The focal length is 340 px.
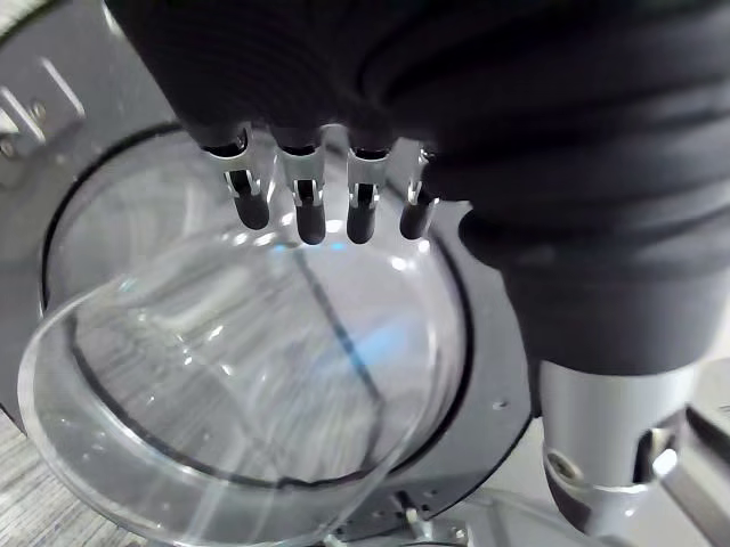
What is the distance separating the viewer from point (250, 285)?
270 millimetres

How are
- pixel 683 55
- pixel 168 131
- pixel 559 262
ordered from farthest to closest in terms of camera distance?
pixel 168 131
pixel 559 262
pixel 683 55

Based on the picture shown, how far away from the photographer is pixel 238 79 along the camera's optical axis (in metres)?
0.07

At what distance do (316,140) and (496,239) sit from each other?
8.5cm

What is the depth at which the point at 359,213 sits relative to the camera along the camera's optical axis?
174 mm

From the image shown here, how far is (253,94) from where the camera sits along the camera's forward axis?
0.07 m

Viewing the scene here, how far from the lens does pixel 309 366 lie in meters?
0.24

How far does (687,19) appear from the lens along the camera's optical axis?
0.112ft

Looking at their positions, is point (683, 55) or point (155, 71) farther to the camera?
point (155, 71)

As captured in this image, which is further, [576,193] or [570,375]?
[570,375]

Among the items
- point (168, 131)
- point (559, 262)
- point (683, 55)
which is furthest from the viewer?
point (168, 131)

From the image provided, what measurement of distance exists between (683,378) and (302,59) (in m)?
0.09

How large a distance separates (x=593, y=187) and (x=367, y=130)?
5.1 cm

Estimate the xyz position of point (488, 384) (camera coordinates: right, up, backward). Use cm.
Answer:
(9.1, -8.0, -27.3)

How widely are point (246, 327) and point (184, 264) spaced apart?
0.220ft

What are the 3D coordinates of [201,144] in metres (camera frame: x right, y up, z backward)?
(-0.051, 0.041, -0.102)

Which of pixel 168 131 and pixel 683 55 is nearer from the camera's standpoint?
pixel 683 55

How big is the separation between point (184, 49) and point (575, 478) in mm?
130

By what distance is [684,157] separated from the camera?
42mm

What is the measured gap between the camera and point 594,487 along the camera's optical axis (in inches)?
3.40

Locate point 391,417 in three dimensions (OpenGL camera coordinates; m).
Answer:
(0.013, -0.096, -0.246)

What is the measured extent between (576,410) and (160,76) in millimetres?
112

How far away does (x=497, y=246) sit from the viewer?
2.42 inches
